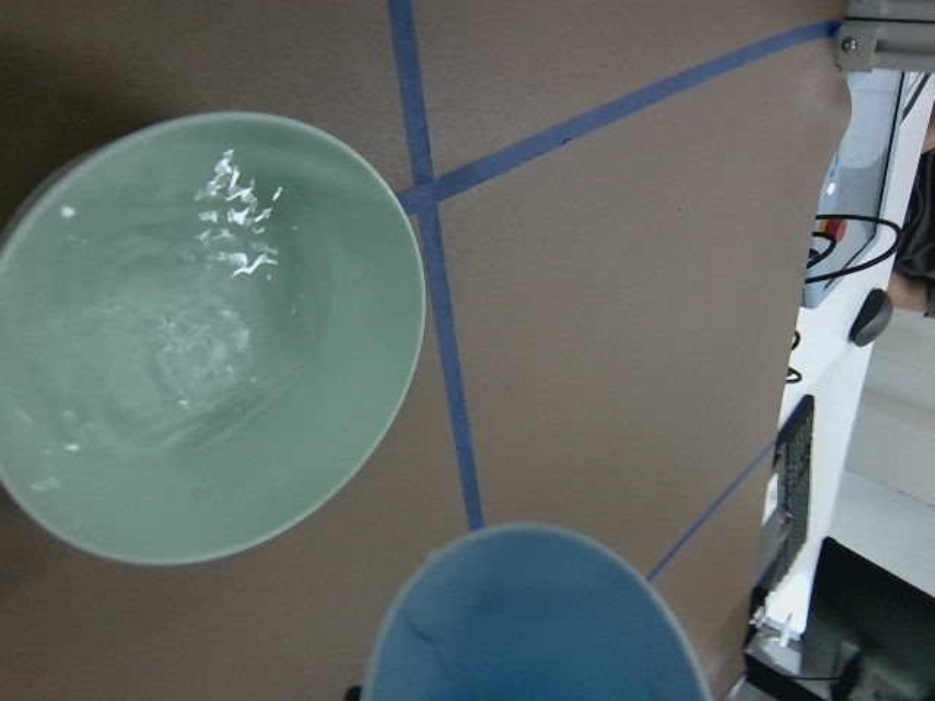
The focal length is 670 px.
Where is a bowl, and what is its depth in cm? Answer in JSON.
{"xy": [212, 288], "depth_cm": 20.8}
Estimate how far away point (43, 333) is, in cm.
17.9
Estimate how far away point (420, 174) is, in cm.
25.7
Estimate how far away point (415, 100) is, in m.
0.248
